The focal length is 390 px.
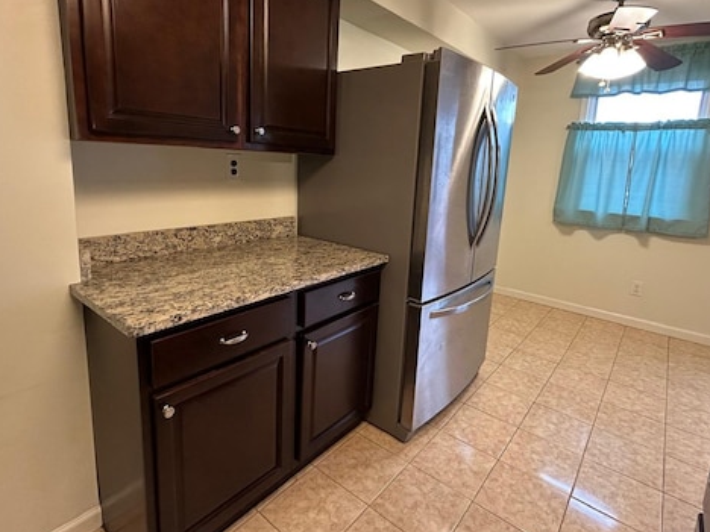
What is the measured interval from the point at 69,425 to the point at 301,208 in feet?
4.43

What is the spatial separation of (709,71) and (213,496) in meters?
4.08

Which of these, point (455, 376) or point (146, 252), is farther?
point (455, 376)

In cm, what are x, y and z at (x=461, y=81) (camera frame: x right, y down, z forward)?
(46, -81, 163)

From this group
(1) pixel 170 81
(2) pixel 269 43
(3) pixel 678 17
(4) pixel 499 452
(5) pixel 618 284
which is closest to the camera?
(1) pixel 170 81

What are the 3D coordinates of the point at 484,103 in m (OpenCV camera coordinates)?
(0.62, -0.78, 1.80)

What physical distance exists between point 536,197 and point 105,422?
381 cm

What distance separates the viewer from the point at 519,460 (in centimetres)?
195

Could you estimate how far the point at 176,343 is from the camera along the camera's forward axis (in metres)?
1.14

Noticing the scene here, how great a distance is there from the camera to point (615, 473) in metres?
1.90

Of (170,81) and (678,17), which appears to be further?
(678,17)

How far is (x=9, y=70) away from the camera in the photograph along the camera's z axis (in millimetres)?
1012

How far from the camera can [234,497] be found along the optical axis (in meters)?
1.49

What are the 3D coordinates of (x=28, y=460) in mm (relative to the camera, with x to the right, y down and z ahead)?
(-1026, 600, 1292)

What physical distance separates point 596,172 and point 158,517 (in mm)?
3819

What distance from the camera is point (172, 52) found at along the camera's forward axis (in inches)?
47.6

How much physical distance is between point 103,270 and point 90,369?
1.13 ft

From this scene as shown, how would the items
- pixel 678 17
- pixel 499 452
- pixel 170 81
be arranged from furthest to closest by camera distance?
pixel 678 17
pixel 499 452
pixel 170 81

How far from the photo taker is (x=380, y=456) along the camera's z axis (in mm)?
1932

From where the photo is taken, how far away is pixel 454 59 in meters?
1.57

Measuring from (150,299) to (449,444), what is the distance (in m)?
1.58

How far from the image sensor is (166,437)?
1.20 metres

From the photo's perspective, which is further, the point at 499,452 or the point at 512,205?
the point at 512,205
